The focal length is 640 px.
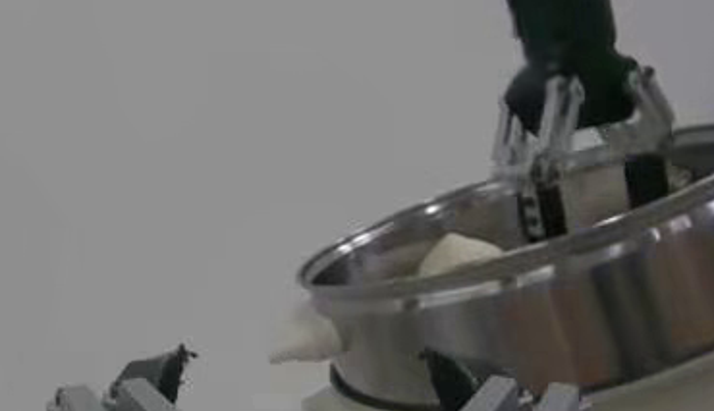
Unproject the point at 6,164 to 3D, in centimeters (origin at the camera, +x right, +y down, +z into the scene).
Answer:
(-35.7, -4.2, 60.7)

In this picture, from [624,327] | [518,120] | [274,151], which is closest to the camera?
[624,327]

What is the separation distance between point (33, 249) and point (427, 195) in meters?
0.455

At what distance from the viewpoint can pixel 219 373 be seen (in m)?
0.695

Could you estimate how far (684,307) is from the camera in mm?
300

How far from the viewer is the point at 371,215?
0.767m

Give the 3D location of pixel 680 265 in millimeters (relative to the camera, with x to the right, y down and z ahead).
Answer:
(140, 27, 300)

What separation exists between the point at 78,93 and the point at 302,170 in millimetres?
258

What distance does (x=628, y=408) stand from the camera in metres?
0.299

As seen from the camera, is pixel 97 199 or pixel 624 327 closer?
pixel 624 327

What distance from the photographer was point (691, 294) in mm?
301

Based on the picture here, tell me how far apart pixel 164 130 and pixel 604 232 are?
1.638 ft

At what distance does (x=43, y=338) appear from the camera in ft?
2.043

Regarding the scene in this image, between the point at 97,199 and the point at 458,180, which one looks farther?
the point at 458,180

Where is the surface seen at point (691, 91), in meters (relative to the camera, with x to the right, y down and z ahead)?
(0.453, -0.155, 0.944)

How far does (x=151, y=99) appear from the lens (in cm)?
66.6

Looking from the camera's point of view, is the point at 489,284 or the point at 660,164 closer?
the point at 489,284

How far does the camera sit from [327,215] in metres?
0.744

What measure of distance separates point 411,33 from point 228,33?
0.738 ft

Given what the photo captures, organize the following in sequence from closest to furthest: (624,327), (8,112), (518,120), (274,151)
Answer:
1. (624,327)
2. (518,120)
3. (8,112)
4. (274,151)

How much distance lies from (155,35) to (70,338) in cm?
33.6

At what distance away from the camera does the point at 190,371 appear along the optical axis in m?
0.683

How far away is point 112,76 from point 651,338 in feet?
1.831
